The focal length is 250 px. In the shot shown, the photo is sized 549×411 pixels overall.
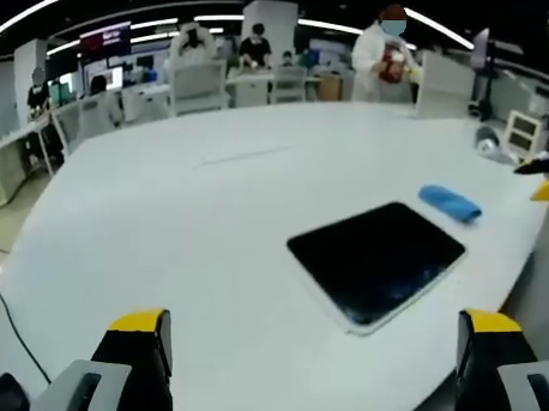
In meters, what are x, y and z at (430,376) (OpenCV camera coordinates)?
(0.140, 0.165, 0.165)

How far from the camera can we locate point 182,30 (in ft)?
6.25

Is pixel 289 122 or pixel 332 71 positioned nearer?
pixel 289 122

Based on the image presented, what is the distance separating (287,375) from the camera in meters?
0.19

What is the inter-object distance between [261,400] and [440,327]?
0.20 metres

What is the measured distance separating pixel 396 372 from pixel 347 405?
5.7 cm

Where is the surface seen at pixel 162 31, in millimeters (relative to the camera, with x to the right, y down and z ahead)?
(-2594, -3709, 4208)

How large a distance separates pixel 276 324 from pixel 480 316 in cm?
19.9

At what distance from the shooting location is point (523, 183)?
51.4 centimetres

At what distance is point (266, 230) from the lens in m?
0.37

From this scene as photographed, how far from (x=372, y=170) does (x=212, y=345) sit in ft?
1.60

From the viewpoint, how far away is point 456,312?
0.22 m

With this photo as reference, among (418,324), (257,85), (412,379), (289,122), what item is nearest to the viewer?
(412,379)

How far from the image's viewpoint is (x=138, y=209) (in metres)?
0.42

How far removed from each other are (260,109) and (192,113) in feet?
3.60

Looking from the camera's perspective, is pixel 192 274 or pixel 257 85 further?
pixel 257 85

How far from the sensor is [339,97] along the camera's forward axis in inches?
177.30

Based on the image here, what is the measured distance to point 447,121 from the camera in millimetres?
1175

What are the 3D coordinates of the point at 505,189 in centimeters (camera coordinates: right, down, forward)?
(61.4, -3.9, 47.4)

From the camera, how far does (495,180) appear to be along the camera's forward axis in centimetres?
52.4

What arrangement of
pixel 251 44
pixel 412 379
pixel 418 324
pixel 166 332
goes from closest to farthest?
1. pixel 166 332
2. pixel 412 379
3. pixel 418 324
4. pixel 251 44

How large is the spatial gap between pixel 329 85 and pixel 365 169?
4.49 meters

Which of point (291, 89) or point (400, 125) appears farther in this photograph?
point (291, 89)
